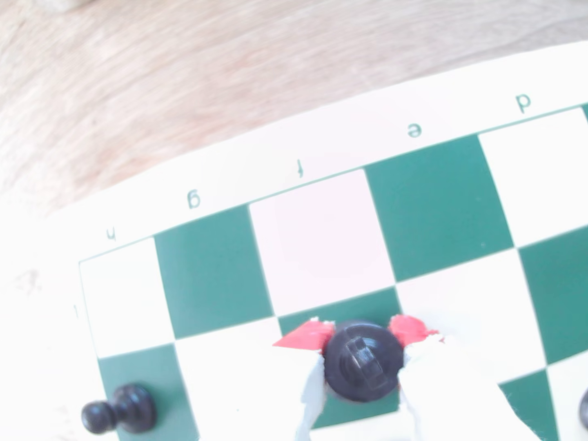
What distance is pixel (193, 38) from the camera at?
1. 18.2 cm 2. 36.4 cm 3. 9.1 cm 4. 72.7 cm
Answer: 1.
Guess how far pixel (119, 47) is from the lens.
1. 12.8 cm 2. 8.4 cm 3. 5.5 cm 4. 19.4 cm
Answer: 4.
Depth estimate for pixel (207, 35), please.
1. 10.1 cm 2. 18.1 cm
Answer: 2.
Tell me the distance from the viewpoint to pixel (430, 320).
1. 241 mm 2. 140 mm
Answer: 2.
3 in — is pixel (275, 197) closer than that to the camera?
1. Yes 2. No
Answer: 2.
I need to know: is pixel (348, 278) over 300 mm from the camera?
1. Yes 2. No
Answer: 2.
